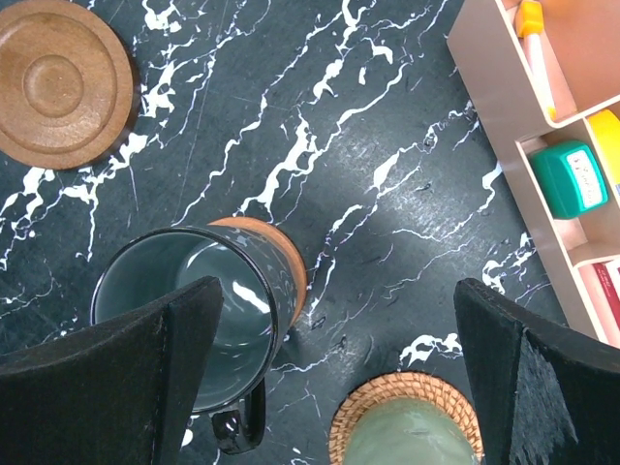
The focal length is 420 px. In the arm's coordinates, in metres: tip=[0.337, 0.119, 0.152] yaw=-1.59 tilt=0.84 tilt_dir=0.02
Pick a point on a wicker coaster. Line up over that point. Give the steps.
Wicker coaster: at (409, 385)
Going straight down, the gripper lands at: (350, 255)
Gap right in the picture ≈ 0.040 m
Gap up in the picture ≈ -0.089 m
Picture right, in the arm's axes = (cos(yaw), sin(yaw)) = (cos(-1.59), sin(-1.59)) = (-0.019, -1.000)
Picture up, in the arm's axes = (-sin(yaw), cos(yaw)) = (1.000, -0.019)
Move = gap right · picture right + gap up · picture up = 0.040 · (-0.019, -1.000) + (-0.089) · (1.000, -0.019) = (-0.090, -0.038) m
Goal = tip + move = (0.337, 0.119) + (-0.090, -0.038) = (0.247, 0.081) m
Distance to move = √((-0.090)² + (-0.038)²) = 0.098 m
Lined up already (within 0.02 m)? 0.098 ≥ 0.02, so no
